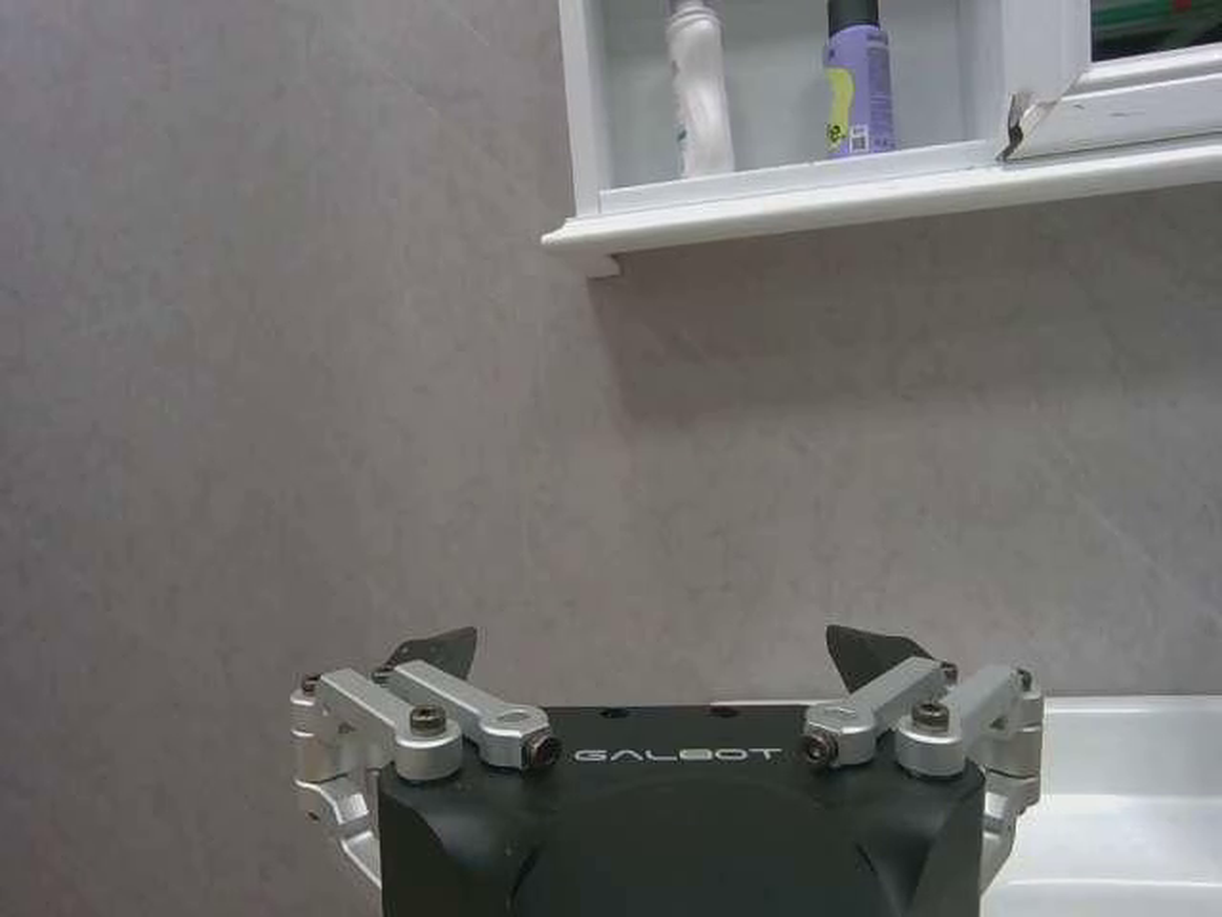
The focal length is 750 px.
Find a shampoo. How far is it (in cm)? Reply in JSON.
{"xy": [860, 81], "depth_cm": 50.4}
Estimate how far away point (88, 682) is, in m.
0.764
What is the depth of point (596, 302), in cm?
62.6
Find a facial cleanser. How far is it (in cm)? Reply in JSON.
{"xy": [701, 90], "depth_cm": 52.0}
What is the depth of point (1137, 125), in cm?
43.9
